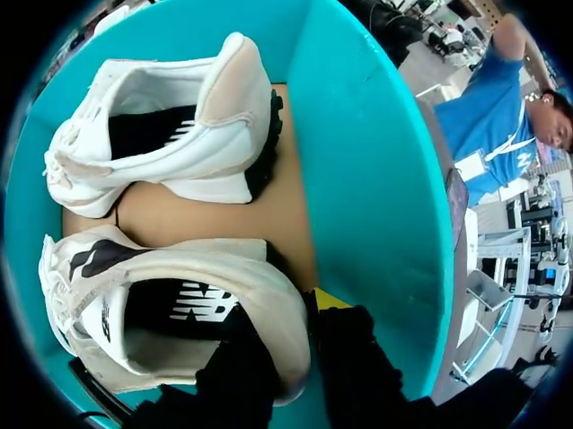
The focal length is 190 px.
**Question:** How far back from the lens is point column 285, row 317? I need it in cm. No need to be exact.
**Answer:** 7 cm.

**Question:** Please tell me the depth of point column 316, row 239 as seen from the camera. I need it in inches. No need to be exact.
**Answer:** 7 in.

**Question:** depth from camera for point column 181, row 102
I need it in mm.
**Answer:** 121 mm.

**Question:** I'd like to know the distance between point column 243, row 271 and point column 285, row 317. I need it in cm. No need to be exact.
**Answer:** 3 cm.

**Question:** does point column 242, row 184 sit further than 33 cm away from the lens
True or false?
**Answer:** False.

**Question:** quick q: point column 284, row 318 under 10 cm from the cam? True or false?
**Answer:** True.

